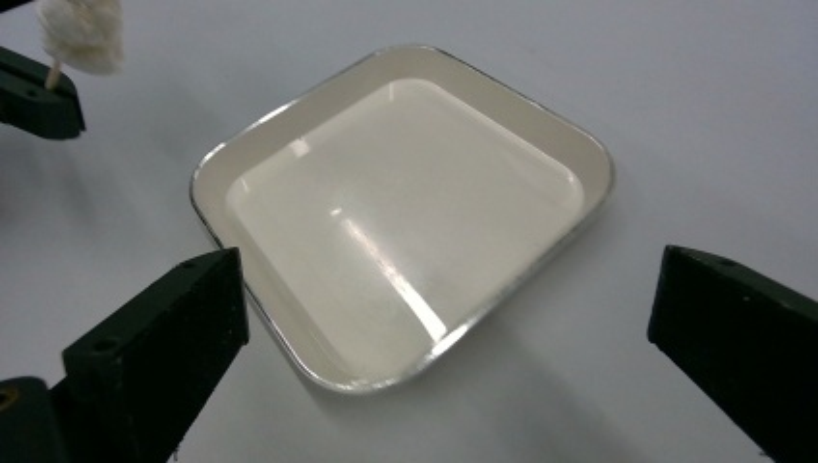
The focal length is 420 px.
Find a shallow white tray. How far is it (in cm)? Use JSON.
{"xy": [404, 188], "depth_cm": 19.8}
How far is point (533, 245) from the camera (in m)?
0.171
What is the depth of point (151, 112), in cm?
26.2
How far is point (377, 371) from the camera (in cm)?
15.1
